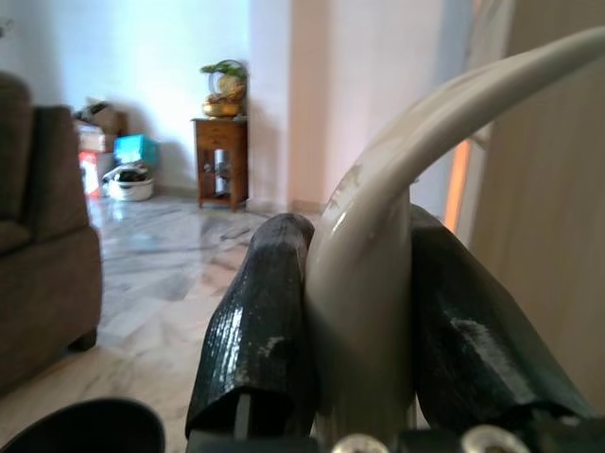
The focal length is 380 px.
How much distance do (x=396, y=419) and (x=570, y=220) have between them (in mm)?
822

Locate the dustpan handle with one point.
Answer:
(397, 217)

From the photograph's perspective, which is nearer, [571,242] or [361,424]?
[361,424]

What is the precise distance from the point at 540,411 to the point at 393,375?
0.126ft

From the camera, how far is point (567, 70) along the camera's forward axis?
0.340 feet

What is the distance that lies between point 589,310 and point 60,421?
1.09m

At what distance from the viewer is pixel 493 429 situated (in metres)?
0.09

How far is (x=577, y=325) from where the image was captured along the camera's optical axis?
781 mm

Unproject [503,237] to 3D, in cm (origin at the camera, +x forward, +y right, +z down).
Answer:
(76.8, 40.9, 3.1)

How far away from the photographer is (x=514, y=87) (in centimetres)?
10.0

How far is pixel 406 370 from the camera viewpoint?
6.9 cm

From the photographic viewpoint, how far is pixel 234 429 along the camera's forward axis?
91 mm

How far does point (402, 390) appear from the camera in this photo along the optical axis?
0.231 ft

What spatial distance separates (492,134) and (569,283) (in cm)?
34.6

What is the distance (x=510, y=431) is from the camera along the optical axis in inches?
3.23

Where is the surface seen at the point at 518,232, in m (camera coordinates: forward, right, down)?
(0.757, 0.434, 0.021)
